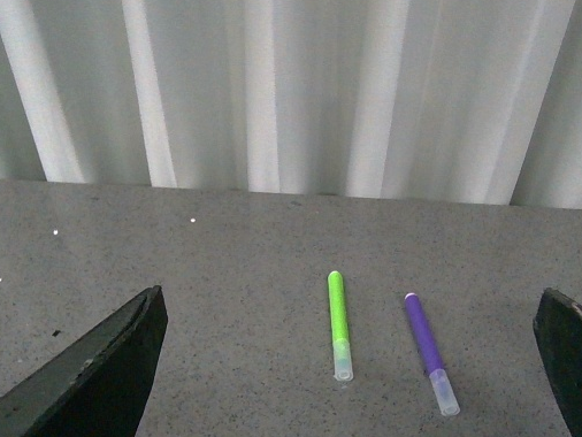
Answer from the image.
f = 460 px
I can touch the purple pen at [421, 327] with my fingertips by moving 11 cm to the right, 25 cm down and 25 cm forward.
The green pen at [339, 324] sits 36 cm from the gripper's fingertips.
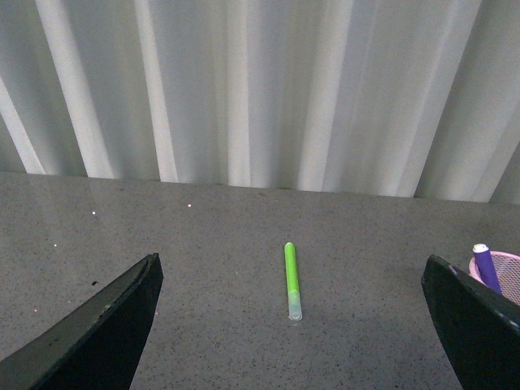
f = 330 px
I can touch the green pen at [293, 288] with my fingertips by moving 4 cm to the right, 25 cm down and 24 cm forward.
The purple pen at [481, 251] sits 35 cm from the gripper's fingertips.
